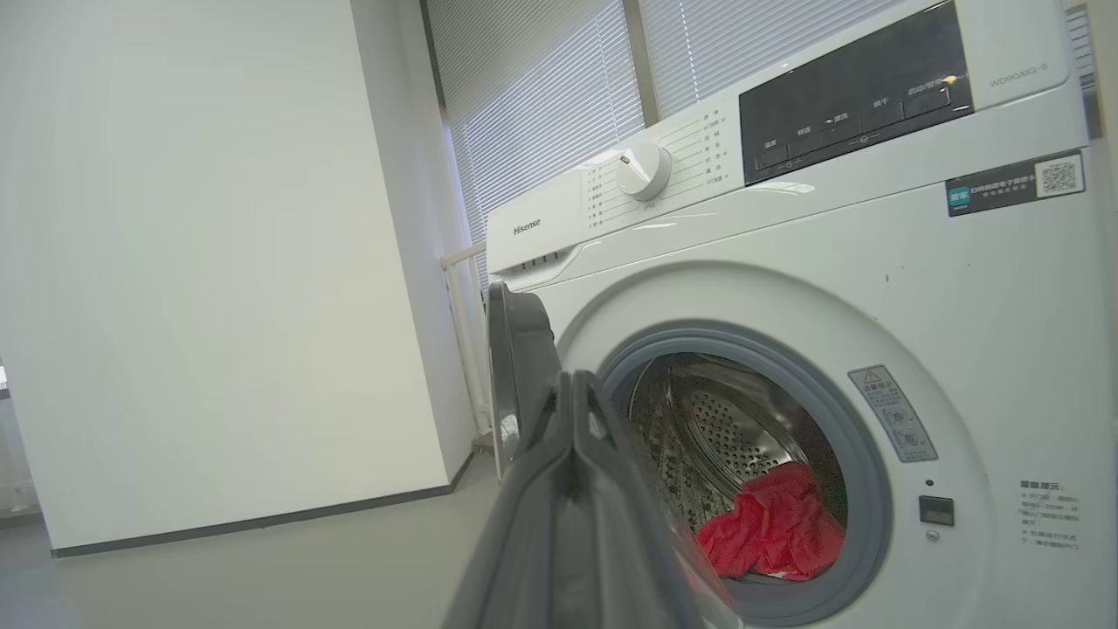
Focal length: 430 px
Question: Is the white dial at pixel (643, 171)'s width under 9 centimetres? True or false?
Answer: True

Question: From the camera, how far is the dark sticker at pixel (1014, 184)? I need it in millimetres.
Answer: 243 millimetres

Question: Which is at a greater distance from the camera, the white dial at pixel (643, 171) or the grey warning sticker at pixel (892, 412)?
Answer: The white dial

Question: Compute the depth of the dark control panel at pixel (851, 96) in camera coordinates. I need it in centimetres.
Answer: 30.3 centimetres

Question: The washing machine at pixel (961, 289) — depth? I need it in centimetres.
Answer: 26.5 centimetres

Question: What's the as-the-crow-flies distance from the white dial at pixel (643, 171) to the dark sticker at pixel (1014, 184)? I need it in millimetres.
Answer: 269 millimetres

